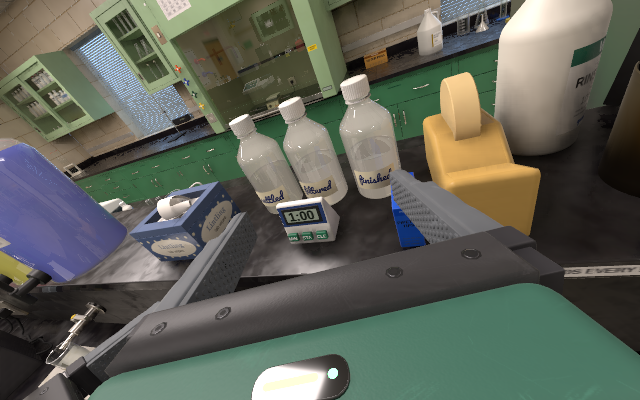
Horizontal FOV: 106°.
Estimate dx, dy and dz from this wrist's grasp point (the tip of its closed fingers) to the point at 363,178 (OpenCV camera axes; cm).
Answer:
(6.0, -3.5, 14.9)

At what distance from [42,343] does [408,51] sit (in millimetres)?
2875

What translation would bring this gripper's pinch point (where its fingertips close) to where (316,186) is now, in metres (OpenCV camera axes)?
(-0.005, -0.025, 0.170)

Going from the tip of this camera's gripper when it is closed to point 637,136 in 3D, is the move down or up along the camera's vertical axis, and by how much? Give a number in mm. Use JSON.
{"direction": "up", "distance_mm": 59}

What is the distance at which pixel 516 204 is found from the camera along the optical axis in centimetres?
20.7

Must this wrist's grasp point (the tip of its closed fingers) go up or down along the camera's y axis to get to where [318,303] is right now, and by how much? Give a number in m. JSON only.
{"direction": "down", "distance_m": 0.022}

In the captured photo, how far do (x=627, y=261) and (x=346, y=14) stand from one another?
2693 millimetres

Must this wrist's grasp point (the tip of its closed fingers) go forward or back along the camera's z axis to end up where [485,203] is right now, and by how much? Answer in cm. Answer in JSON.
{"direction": "forward", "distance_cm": 2.7}

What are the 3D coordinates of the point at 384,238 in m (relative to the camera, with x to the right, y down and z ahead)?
(0.079, 0.047, 0.294)

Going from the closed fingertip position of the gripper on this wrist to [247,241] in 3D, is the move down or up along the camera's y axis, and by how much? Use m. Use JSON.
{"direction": "down", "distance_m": 0.025}

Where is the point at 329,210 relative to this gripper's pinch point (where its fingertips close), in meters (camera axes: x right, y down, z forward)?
(0.012, 0.009, 0.128)

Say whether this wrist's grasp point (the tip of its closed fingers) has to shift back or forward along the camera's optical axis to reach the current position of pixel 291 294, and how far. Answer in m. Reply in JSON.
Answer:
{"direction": "back", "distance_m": 0.116}

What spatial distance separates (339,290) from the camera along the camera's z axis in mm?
65

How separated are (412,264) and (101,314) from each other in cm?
93.1

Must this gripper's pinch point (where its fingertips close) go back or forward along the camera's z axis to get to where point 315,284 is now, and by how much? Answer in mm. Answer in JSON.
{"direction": "back", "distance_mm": 115}

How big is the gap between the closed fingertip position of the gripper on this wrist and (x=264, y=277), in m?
0.179

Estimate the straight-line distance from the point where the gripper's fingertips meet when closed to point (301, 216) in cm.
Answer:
13.0

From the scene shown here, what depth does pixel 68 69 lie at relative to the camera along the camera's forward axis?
2.992 metres

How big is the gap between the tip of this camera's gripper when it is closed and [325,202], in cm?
11.9

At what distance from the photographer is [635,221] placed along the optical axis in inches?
8.27
